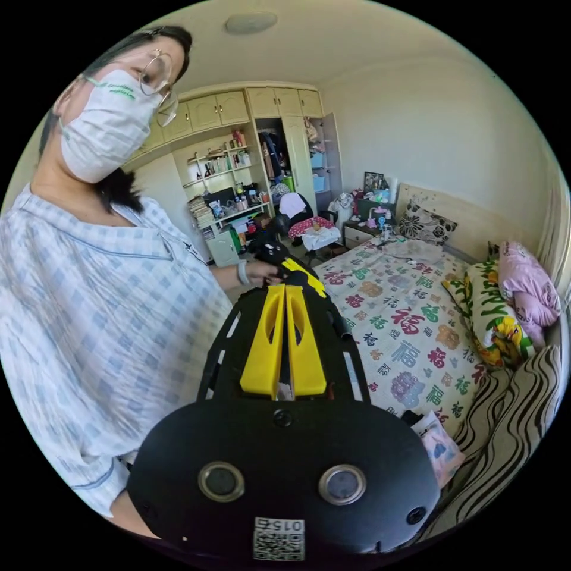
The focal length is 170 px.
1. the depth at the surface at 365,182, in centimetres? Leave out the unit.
229.9
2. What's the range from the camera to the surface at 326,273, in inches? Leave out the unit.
60.7
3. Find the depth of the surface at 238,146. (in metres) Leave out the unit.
2.342
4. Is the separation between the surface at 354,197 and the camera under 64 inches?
No.
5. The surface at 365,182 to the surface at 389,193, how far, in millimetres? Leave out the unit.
601
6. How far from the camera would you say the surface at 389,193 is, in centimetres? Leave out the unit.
190.5
